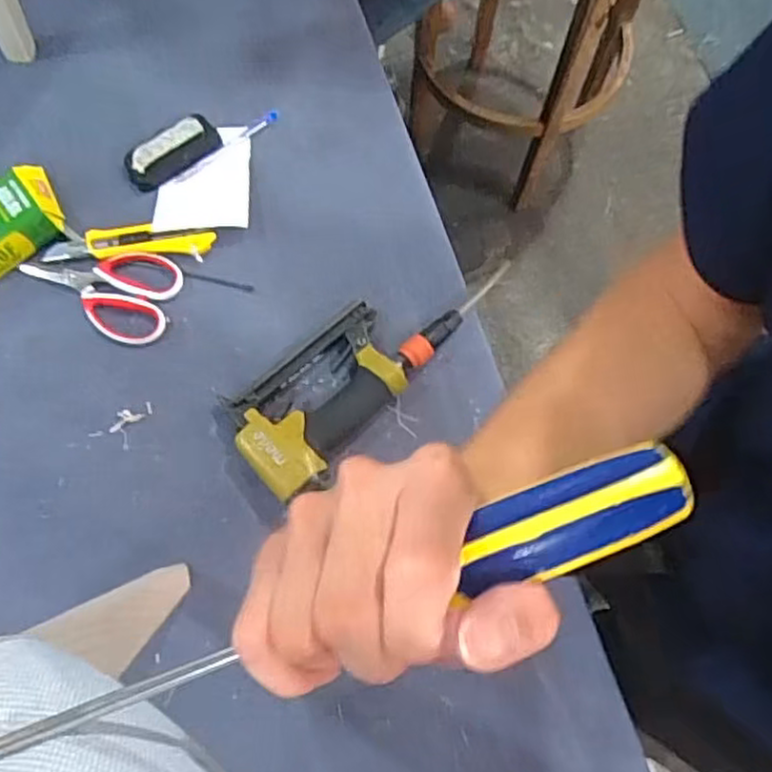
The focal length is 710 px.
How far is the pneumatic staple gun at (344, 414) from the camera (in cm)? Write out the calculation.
Edges: (252, 470), (460, 309)
Actual span parallel to the image plane ≈ 26.1 cm
Span in pixels = √((460 − 252)² + (470 − 309)²) = 263 px
Depth = focal length × actual span ÷ span in pixels = 710 × 26.1 ÷ 263 = 70.5 cm
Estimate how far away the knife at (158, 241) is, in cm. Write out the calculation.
Edges: (83, 241), (215, 241)
Actual span parallel to the image plane ≈ 14.2 cm
Span in pixels = 215 − 83 = 132 px
Depth = focal length × actual span ÷ span in pixels = 710 × 14.2 ÷ 132 = 76.4 cm
